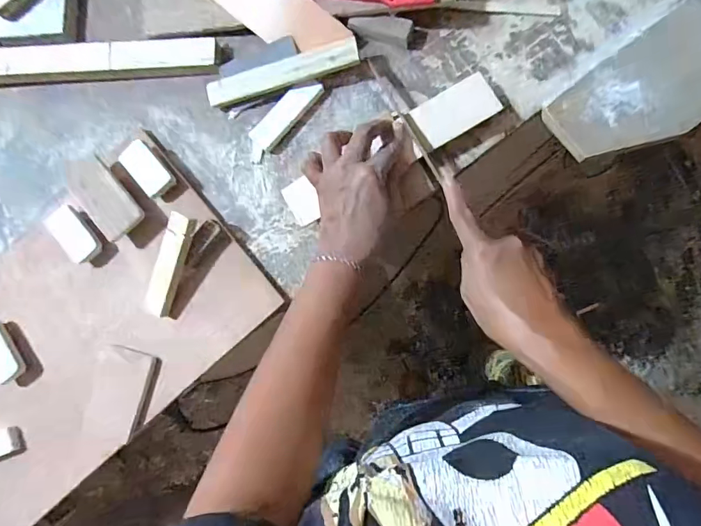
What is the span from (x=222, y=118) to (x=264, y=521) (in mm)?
370

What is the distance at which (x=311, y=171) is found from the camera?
39.7cm

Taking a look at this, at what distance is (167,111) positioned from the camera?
465 millimetres

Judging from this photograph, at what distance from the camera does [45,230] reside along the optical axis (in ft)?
1.44

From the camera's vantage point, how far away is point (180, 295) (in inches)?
16.84

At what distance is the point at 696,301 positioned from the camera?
1.13 meters

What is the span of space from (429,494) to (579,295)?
3.506 feet

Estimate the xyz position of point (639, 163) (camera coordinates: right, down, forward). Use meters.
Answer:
(0.721, -0.248, 1.095)

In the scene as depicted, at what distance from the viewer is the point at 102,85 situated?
475mm

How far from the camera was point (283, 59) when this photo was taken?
43.7cm

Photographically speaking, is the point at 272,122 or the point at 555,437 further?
the point at 272,122

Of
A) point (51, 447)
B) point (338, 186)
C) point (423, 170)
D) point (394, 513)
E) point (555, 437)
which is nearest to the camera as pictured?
point (394, 513)

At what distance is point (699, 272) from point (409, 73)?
1102 millimetres

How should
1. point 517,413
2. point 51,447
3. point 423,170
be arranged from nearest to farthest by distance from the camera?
point 517,413 < point 423,170 < point 51,447

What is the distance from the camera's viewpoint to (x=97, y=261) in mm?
451

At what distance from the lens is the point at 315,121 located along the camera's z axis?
446mm

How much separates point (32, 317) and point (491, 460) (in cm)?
46.0

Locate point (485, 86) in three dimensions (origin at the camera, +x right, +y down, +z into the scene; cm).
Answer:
(12.4, -16.3, 40.5)

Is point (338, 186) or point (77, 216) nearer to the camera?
point (338, 186)

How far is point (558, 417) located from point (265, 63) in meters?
0.41

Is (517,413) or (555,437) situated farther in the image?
(517,413)

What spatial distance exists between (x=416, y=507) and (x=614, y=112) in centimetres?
38.7

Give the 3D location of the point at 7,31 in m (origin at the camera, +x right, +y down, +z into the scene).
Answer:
(-0.374, -0.253, 0.479)
